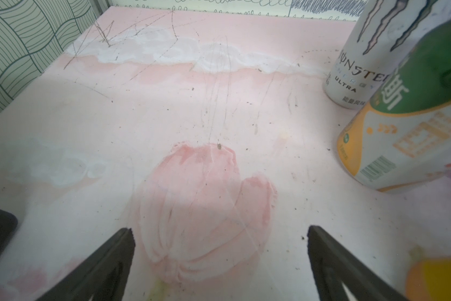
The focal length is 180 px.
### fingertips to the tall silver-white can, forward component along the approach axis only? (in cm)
9.3 centimetres.

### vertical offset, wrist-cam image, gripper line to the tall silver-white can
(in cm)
10.7 centimetres up.

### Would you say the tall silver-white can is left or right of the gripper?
Right.

